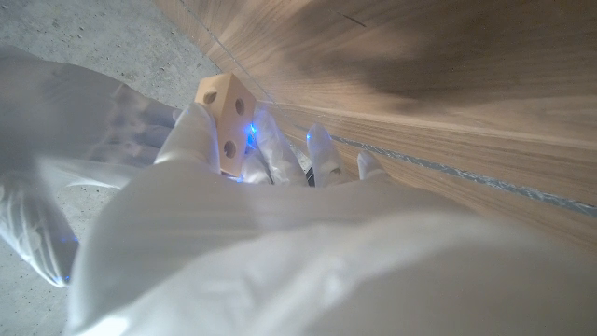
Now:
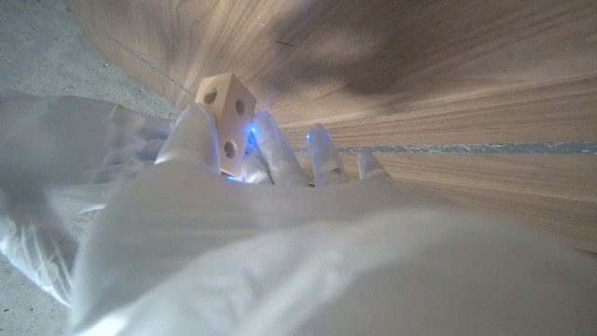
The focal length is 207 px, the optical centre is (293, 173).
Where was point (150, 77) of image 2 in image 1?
[184, 21]
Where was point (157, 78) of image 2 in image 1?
[191, 24]
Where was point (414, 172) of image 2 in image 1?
[454, 195]
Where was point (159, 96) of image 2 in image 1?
[190, 42]
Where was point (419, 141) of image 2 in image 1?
[478, 170]
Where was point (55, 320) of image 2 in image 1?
hidden
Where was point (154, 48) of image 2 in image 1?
out of view
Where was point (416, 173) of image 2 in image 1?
[456, 197]
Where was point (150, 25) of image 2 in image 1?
out of view
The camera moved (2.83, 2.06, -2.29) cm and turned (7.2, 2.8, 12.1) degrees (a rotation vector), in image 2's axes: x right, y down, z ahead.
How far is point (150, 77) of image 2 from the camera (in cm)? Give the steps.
In image 1: (184, 21)
Lens distortion: small, but non-square pixels can throw off triangulation
Estimated depth ≈ 53.3 cm
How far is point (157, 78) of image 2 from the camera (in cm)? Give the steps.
In image 1: (191, 24)
Lens distortion: small, but non-square pixels can throw off triangulation
Estimated depth ≈ 51.3 cm
